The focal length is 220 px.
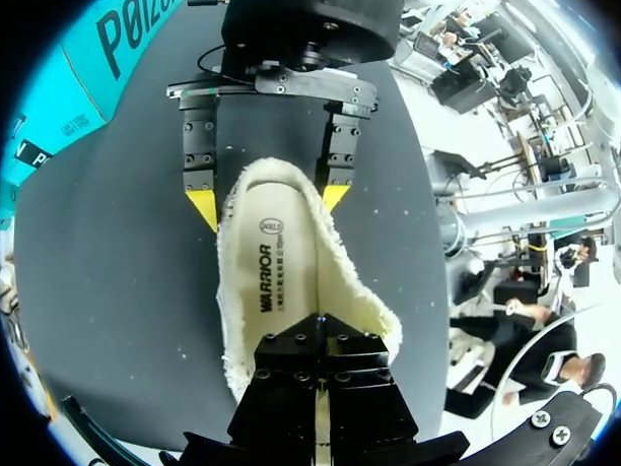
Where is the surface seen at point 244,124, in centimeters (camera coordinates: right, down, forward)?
(-6.7, -10.8, 18.8)

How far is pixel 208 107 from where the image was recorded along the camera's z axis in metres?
0.099

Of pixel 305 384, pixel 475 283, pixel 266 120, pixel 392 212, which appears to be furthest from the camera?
pixel 475 283

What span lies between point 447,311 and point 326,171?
271mm

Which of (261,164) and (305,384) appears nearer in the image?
(305,384)

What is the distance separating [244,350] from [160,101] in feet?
0.834

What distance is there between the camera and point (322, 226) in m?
0.147

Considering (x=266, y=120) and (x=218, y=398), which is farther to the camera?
(x=266, y=120)

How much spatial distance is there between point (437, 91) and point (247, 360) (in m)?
2.267

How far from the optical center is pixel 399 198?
0.788 feet

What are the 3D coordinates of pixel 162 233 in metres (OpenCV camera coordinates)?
(-0.127, -0.001, 0.153)

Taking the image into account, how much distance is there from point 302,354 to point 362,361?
0.075 ft

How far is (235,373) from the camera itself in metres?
0.119

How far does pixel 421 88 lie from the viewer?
1.512m

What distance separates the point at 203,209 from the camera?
0.425ft

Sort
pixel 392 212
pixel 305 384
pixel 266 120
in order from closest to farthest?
1. pixel 305 384
2. pixel 266 120
3. pixel 392 212

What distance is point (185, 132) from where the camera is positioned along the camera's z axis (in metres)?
0.102

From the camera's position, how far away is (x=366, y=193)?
8.82 inches

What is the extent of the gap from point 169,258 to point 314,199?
130 millimetres

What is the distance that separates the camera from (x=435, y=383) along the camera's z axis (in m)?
0.238

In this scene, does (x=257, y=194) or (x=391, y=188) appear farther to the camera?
(x=391, y=188)

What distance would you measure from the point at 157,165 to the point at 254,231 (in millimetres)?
119

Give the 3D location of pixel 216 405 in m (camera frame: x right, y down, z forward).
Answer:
(-0.094, 0.165, 0.142)
